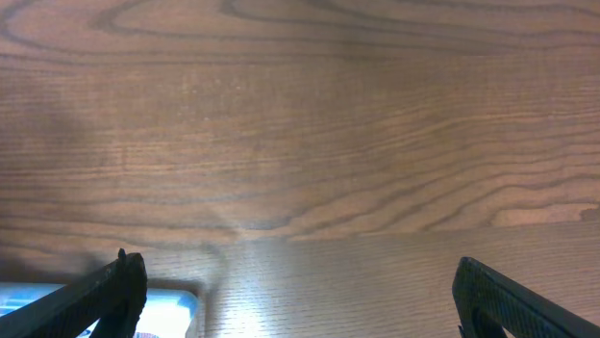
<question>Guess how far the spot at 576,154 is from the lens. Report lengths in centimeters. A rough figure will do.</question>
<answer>Approx. 35 cm</answer>
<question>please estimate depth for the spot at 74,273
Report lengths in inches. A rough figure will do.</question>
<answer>Approx. 13 in</answer>
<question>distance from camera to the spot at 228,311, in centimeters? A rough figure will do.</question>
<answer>Approx. 33 cm</answer>
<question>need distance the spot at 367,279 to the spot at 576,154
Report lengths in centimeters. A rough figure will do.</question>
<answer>Approx. 27 cm</answer>
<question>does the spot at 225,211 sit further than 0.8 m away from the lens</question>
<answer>Nope</answer>
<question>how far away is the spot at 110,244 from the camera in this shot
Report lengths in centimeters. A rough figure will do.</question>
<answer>Approx. 32 cm</answer>
